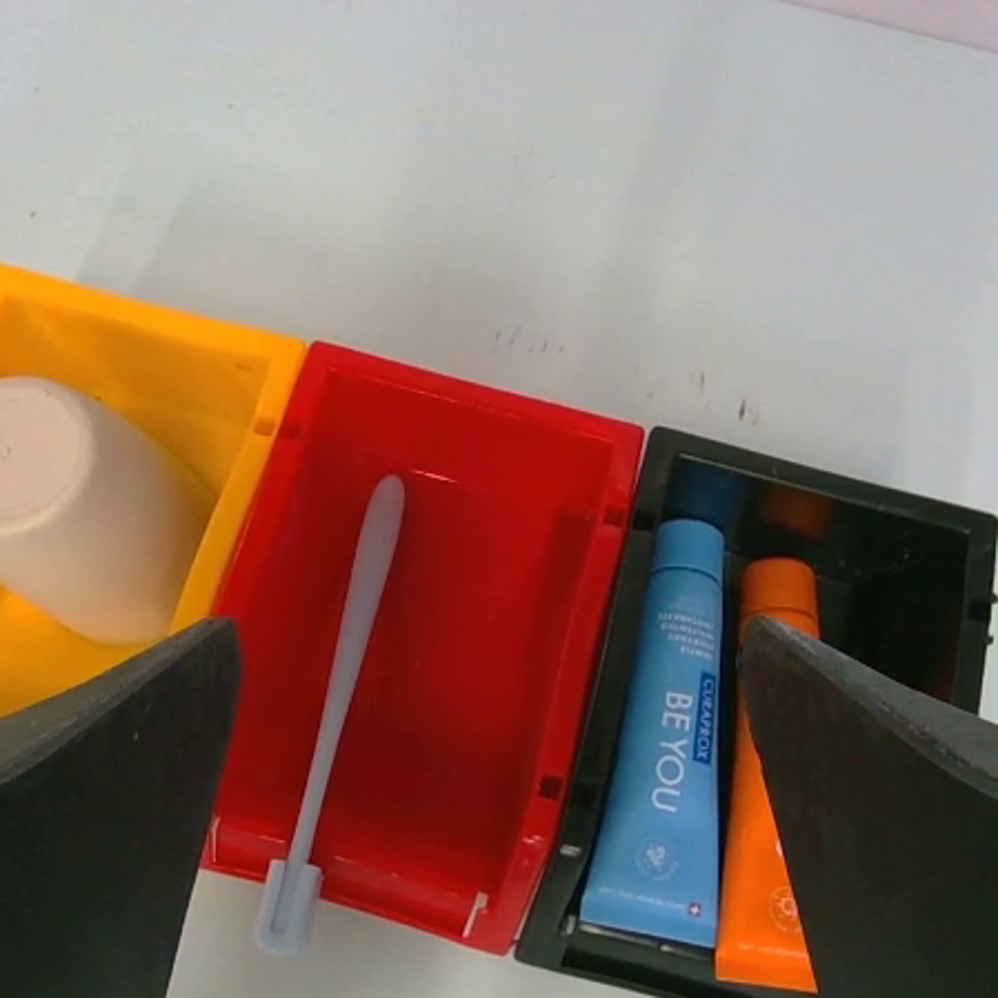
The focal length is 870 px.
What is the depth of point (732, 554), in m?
0.350
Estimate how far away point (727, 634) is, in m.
0.344
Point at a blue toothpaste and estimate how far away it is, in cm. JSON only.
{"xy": [654, 872], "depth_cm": 28.5}
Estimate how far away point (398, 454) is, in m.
0.350
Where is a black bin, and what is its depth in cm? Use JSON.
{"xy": [901, 561], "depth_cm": 31.7}
